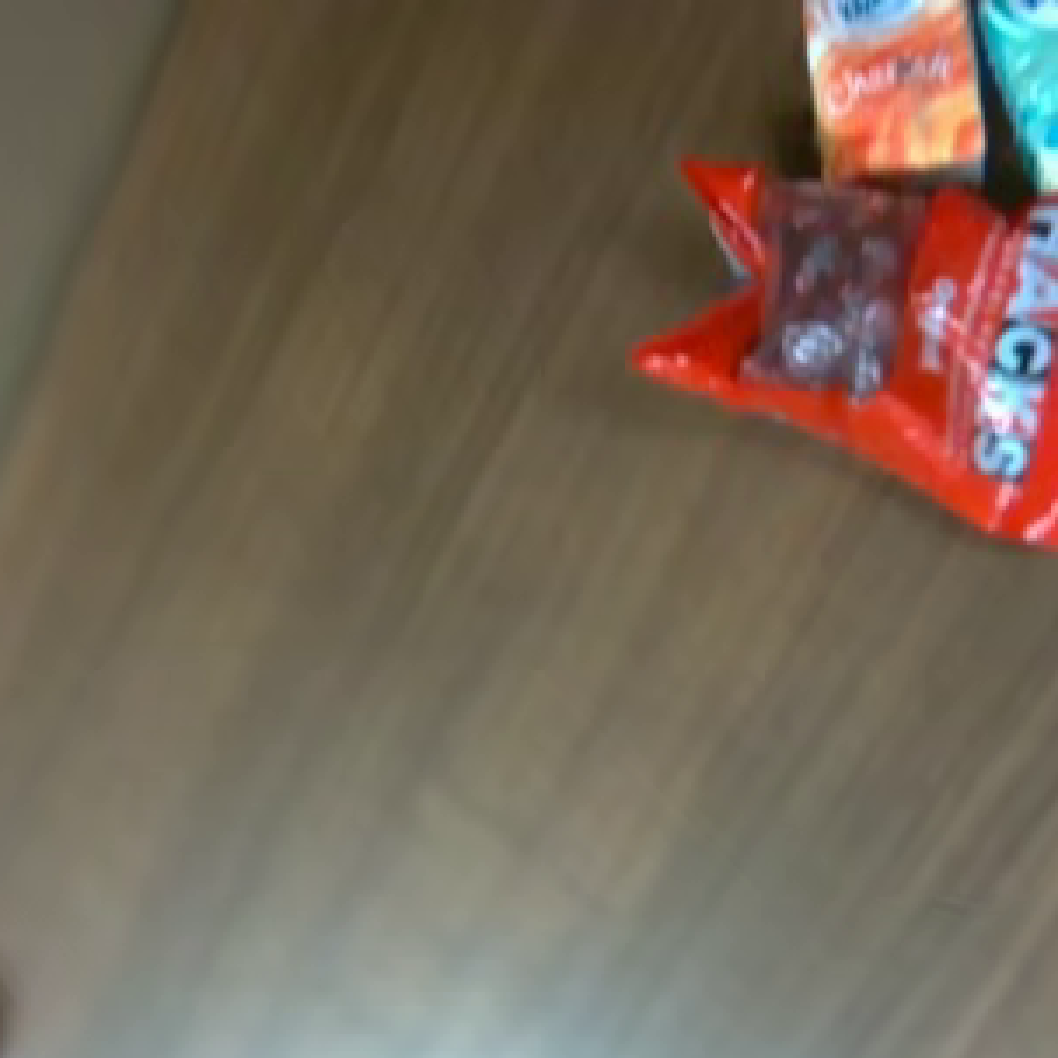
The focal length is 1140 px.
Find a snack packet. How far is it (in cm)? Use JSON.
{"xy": [916, 54], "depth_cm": 37.3}
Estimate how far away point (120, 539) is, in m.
0.542
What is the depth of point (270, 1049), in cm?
50.2
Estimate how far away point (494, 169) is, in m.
0.470
